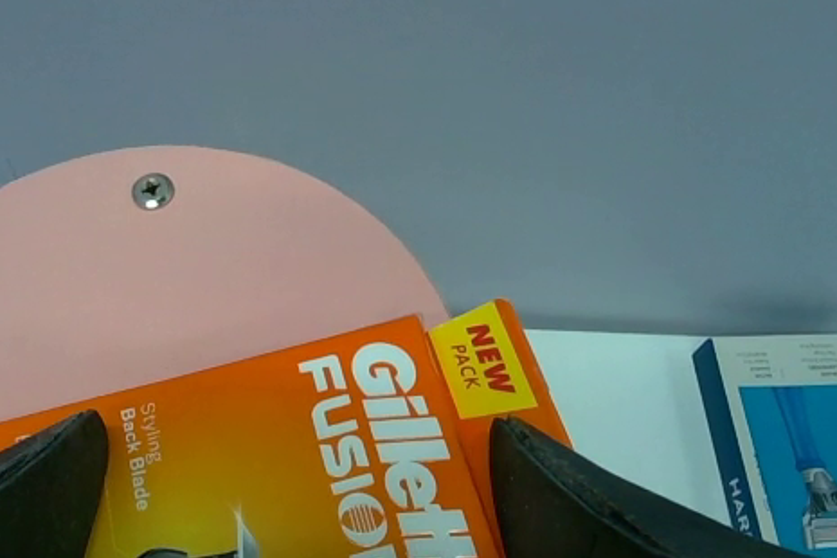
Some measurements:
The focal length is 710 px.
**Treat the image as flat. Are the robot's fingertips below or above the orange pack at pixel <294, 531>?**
above

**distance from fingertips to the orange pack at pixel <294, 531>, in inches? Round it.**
1 in

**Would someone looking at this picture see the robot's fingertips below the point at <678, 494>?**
no

